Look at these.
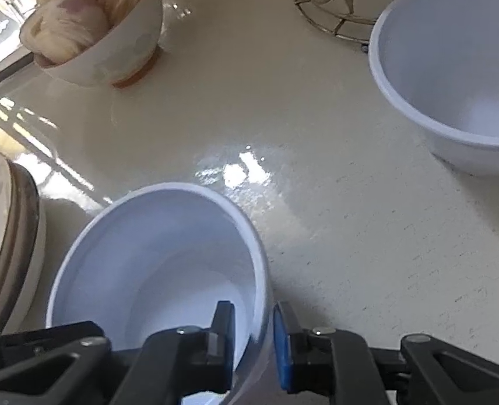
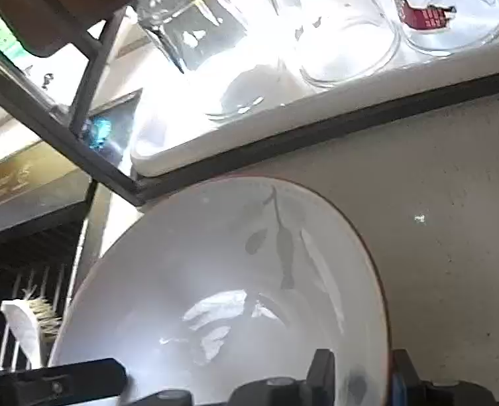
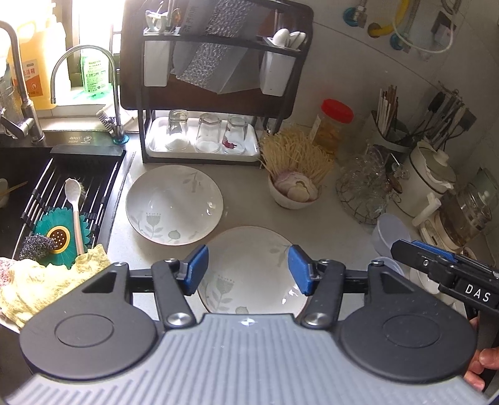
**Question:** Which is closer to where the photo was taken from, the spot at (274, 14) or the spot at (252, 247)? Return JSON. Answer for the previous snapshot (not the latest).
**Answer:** {"estimate": "spot at (252, 247)"}

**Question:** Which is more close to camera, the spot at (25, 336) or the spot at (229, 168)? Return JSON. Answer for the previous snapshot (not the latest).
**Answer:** {"estimate": "spot at (229, 168)"}

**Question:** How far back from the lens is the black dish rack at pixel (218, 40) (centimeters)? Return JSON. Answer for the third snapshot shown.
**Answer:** {"estimate_cm": 31.8}

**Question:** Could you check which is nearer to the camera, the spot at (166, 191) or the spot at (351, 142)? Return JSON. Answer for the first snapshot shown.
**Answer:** {"estimate": "spot at (166, 191)"}

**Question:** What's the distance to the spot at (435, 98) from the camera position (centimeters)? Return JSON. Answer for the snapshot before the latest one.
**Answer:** {"estimate_cm": 23.5}

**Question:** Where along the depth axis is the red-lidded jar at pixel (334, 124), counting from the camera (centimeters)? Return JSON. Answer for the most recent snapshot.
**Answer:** {"estimate_cm": 56.5}

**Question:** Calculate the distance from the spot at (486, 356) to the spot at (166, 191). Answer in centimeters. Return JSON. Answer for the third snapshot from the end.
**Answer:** {"estimate_cm": 15.4}

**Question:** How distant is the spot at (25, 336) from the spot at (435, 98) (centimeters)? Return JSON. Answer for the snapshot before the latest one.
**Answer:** {"estimate_cm": 39.5}

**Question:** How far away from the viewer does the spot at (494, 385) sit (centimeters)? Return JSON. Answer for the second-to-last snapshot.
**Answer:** {"estimate_cm": 16.1}

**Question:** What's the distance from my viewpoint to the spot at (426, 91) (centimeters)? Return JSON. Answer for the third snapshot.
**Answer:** {"estimate_cm": 56.0}

